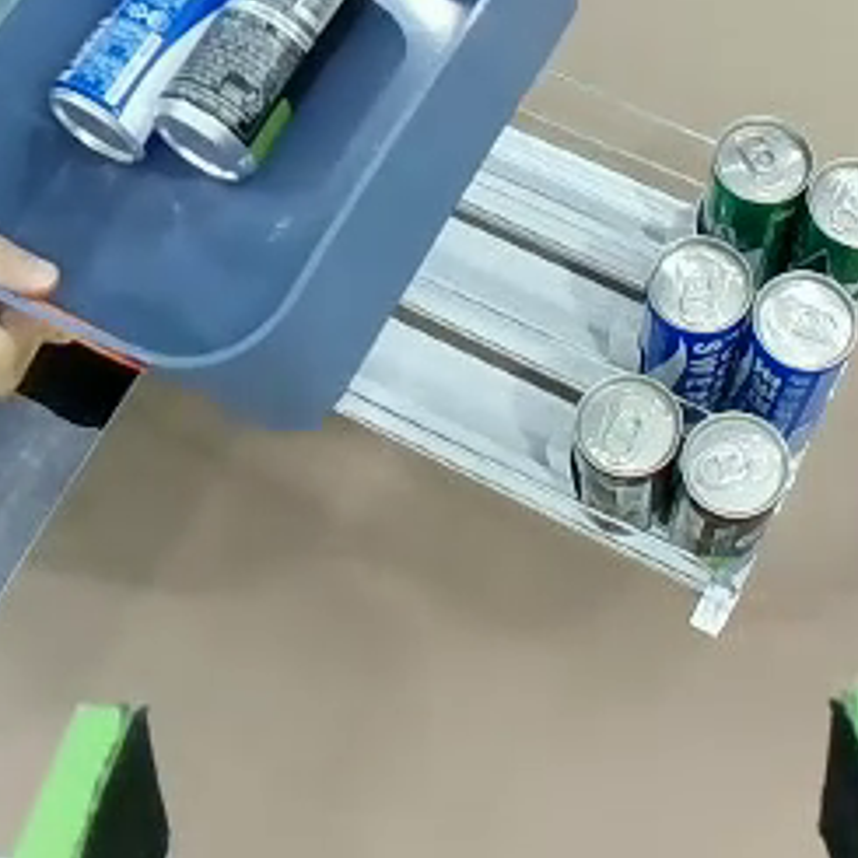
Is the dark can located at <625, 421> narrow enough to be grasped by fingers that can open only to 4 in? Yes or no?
Yes
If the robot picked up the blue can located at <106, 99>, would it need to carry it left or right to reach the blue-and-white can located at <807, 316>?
Right
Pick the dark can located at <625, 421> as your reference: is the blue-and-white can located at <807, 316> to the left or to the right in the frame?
Right
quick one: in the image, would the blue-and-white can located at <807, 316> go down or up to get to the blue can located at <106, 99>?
Up
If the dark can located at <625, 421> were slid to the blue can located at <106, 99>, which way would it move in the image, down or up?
Up
